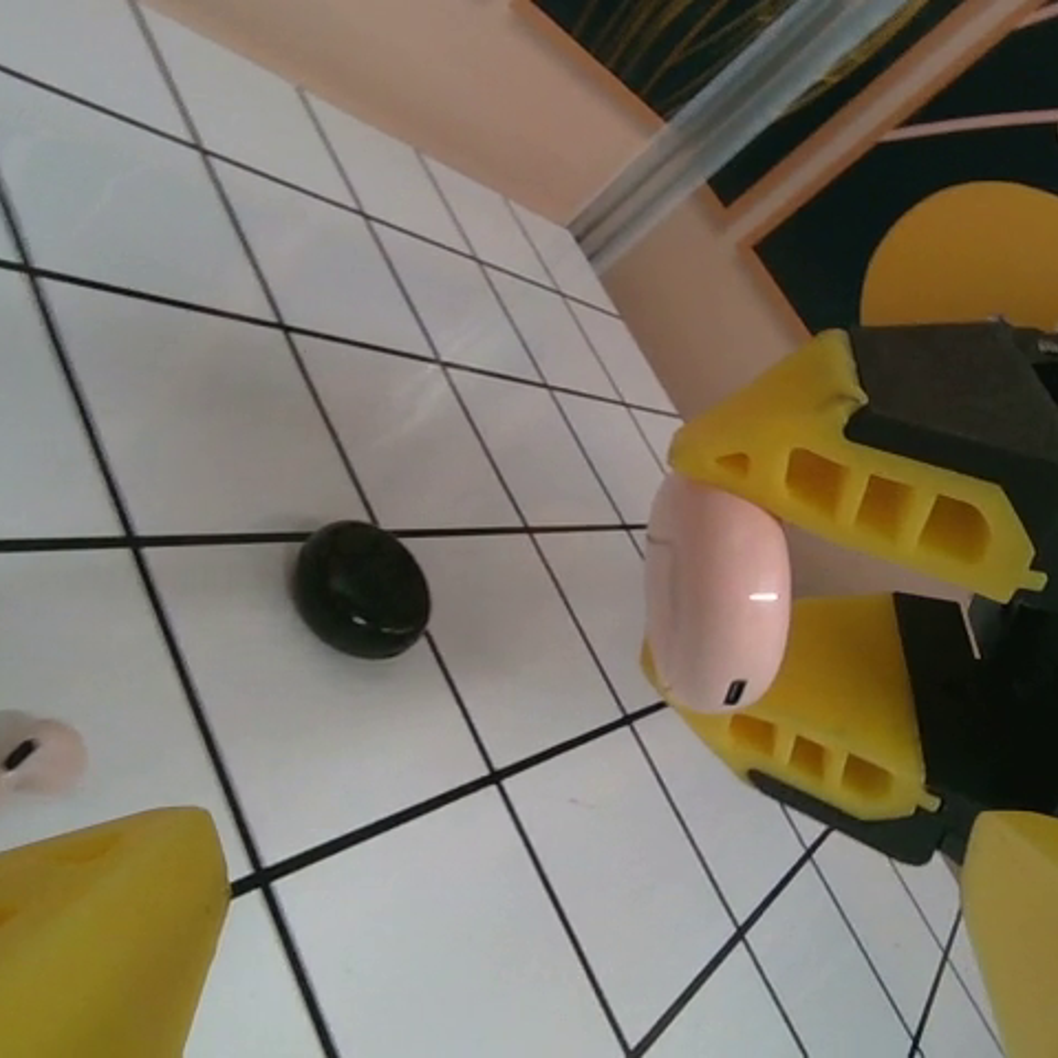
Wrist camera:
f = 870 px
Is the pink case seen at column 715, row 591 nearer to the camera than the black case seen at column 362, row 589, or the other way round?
The pink case.
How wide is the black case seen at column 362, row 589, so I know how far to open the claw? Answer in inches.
1.9 inches.
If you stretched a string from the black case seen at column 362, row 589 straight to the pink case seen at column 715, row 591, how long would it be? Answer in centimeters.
15.8 centimeters.
